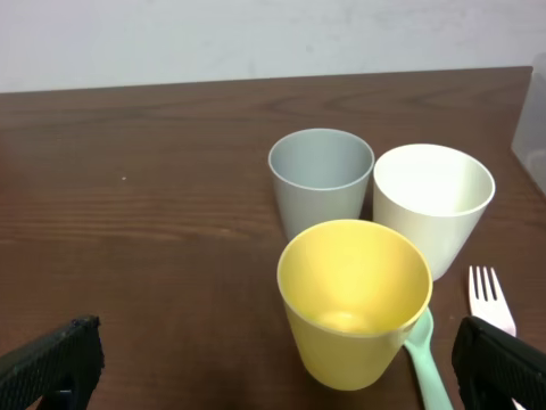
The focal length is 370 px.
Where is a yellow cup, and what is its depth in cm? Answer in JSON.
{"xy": [354, 275], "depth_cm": 23.6}
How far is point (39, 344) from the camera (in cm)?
7.6
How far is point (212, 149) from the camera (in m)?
0.44
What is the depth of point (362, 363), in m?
0.18
